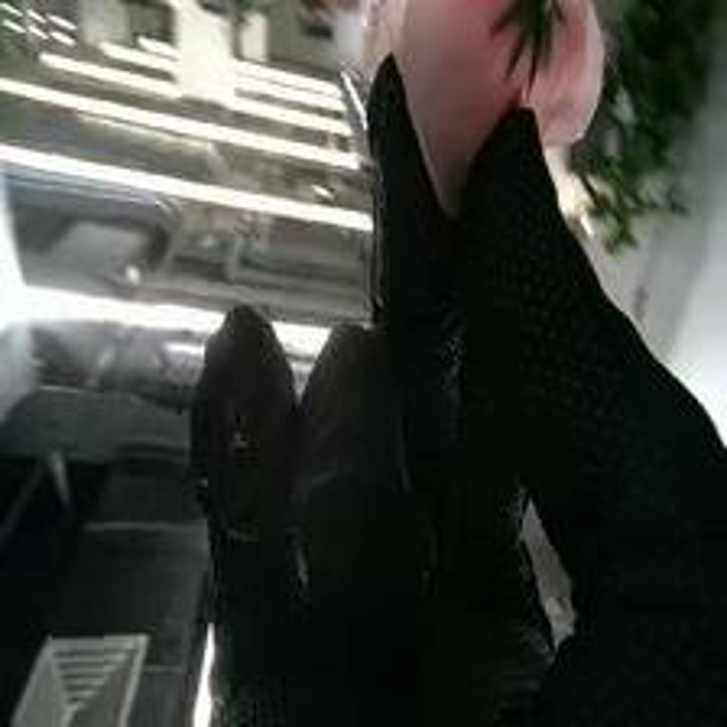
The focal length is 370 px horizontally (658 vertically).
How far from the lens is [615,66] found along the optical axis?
6.977 ft

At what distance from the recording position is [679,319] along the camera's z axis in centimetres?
213.3

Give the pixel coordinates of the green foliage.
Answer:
(640, 137)

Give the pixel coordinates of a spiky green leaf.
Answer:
(533, 30)

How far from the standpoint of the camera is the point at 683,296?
2103 millimetres

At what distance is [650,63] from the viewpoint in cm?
196.8

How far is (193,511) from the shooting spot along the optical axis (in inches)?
96.60

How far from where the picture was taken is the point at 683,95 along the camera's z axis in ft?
6.512
